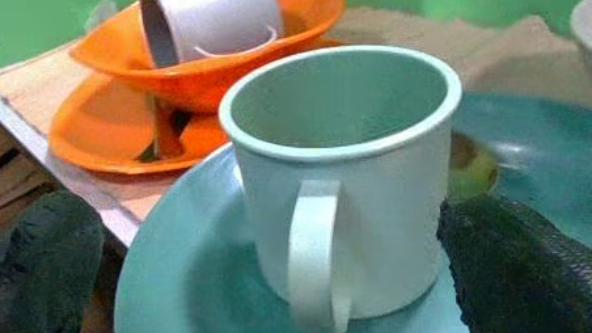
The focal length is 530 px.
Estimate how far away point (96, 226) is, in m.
0.096
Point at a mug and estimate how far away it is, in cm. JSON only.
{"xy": [342, 186], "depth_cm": 15.7}
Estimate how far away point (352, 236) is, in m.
0.167
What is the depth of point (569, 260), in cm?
7.1
